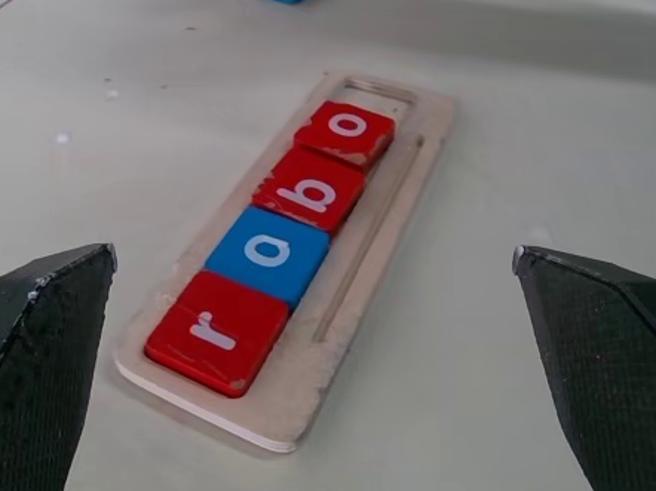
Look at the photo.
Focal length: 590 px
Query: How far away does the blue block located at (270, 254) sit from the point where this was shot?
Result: about 0.185 m
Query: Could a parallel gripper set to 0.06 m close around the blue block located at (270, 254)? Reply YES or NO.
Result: YES
